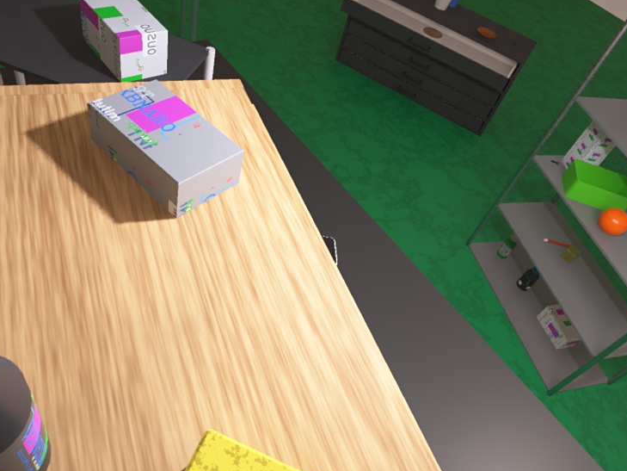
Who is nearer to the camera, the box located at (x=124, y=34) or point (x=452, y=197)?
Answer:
The box located at (x=124, y=34).
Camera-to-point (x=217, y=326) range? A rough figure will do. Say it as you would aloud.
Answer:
Thirty-five centimetres.
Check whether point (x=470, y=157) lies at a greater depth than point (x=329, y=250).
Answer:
Yes.
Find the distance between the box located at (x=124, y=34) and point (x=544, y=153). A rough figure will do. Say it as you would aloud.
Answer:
Two hundred forty-one centimetres.
